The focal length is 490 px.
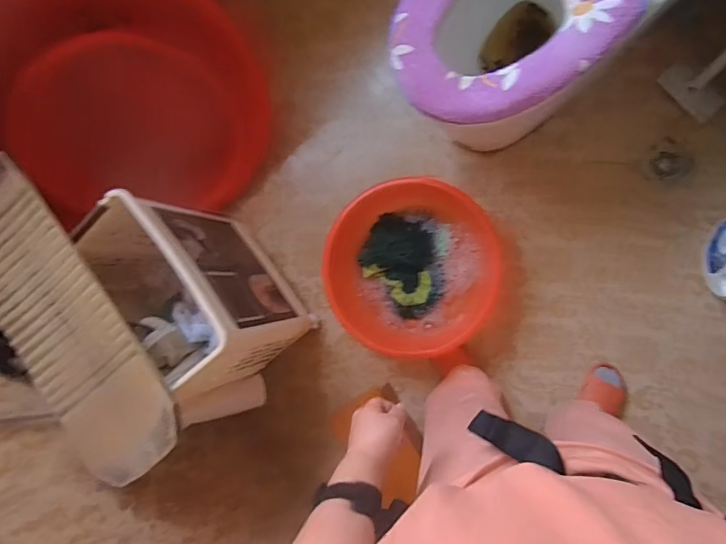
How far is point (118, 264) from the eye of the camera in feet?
4.165

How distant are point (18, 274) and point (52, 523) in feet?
1.495

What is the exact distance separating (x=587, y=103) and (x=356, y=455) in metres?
1.101

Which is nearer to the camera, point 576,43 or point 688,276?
point 576,43

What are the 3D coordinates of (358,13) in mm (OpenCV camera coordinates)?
(-5, -704, 1327)

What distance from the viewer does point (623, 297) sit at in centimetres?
116.4

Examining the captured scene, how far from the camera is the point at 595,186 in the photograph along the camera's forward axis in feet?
3.914

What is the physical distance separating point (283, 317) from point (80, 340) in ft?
1.387

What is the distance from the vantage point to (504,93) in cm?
83.5

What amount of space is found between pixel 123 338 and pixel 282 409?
21.10 inches

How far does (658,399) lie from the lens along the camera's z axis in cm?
112.6

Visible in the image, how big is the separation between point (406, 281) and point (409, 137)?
39.6cm

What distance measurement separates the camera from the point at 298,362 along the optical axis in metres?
1.358

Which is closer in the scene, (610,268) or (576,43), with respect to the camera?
(576,43)

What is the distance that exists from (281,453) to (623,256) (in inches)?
40.25

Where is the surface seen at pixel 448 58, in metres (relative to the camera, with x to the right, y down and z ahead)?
(0.183, -0.445, 0.995)

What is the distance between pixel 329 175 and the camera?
1422mm

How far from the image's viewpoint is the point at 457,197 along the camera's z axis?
1.130 metres

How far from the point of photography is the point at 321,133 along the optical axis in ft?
4.656

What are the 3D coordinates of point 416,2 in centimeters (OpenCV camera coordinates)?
(10.3, -50.2, 89.5)

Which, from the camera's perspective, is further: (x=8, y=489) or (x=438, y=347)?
(x=438, y=347)

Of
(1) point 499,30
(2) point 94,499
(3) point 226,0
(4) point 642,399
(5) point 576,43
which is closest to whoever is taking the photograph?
(5) point 576,43

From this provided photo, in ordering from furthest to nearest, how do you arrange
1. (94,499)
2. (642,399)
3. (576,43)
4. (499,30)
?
(642,399) → (499,30) → (94,499) → (576,43)
